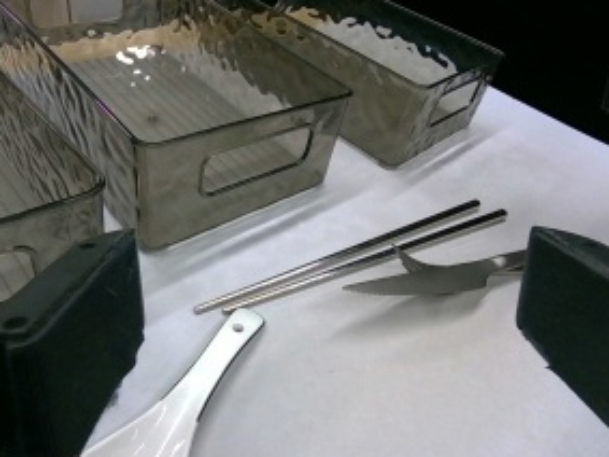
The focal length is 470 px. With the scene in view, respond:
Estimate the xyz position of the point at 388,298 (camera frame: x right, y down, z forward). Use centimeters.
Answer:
(5.1, 4.2, 28.5)

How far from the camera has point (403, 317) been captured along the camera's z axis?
10.85 inches

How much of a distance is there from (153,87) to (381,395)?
32.2 centimetres

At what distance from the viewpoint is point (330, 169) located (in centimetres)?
37.2

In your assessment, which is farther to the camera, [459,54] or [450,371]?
[459,54]

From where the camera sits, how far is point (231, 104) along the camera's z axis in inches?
16.27

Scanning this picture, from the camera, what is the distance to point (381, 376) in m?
0.243

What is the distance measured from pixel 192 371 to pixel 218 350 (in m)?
0.017

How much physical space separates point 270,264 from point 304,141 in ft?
0.302

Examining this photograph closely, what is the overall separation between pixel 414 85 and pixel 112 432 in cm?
28.9

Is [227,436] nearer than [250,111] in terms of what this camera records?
Yes

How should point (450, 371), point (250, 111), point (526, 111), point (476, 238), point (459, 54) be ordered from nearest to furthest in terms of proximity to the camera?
point (450, 371), point (476, 238), point (250, 111), point (459, 54), point (526, 111)

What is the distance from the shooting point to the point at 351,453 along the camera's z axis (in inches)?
8.28

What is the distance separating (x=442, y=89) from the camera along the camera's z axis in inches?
14.32

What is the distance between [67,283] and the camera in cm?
7.0

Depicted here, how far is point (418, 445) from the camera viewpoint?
0.723 feet

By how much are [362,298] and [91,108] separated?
7.36 inches

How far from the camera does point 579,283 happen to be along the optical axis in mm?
81

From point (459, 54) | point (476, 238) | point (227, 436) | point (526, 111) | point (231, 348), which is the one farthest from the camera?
point (526, 111)

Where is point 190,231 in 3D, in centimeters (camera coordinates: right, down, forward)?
(-6.9, 0.2, 28.1)

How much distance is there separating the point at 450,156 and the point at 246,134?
0.778 ft

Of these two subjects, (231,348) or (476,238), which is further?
(476,238)

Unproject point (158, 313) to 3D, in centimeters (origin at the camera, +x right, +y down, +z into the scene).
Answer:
(-7.6, 4.4, 24.2)
